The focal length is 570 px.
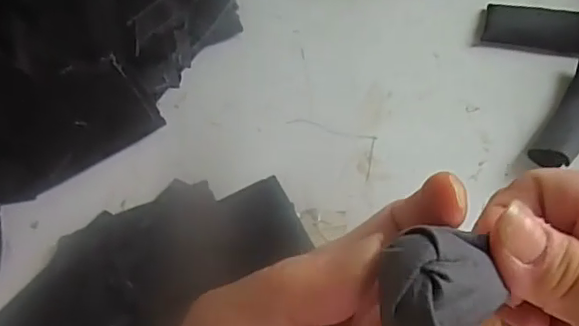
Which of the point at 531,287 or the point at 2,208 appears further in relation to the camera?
the point at 2,208

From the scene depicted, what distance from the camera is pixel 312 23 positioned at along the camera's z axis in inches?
20.80

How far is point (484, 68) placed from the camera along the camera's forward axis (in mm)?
489

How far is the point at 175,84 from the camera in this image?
0.495 m

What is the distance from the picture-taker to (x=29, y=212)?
1.541ft

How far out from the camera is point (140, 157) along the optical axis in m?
0.480

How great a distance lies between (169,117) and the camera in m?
0.493

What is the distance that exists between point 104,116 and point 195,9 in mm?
123

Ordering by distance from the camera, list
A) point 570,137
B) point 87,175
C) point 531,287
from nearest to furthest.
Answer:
point 531,287, point 570,137, point 87,175

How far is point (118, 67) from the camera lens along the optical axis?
1.590ft

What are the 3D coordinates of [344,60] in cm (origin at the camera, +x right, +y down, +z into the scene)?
(5.0, -9.0, 50.9)

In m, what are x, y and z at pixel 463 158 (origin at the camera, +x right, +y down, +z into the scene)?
(0.143, -0.004, 0.453)

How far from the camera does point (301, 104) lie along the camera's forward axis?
1.620 ft

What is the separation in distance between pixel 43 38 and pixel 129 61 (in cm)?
7.1

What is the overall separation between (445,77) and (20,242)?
36.5cm

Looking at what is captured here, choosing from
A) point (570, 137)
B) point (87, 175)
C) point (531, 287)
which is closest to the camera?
point (531, 287)

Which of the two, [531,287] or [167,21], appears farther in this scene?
[167,21]

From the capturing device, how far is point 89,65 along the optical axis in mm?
488

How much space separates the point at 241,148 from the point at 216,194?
44 mm

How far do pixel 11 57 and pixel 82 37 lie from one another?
0.055 meters

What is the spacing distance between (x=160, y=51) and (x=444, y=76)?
0.787 ft

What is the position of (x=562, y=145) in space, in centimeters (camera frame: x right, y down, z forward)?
(21.2, -1.4, 42.0)

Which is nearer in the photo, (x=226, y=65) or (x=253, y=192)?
(x=253, y=192)
